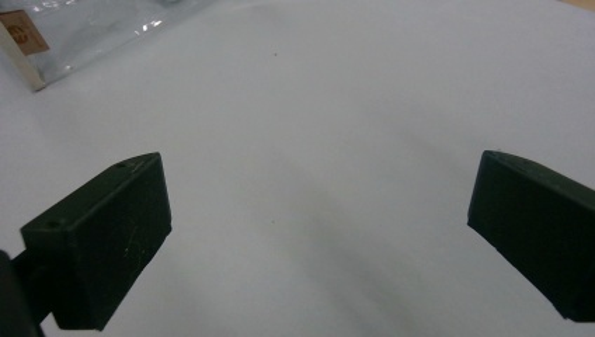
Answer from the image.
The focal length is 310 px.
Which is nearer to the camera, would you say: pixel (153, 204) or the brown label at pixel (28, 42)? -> Pixel (153, 204)
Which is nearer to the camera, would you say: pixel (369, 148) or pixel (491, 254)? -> Pixel (491, 254)
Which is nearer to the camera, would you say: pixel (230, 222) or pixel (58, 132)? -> Pixel (230, 222)
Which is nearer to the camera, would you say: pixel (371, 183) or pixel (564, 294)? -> Pixel (564, 294)
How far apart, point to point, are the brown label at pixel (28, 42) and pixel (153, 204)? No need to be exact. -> 25 cm
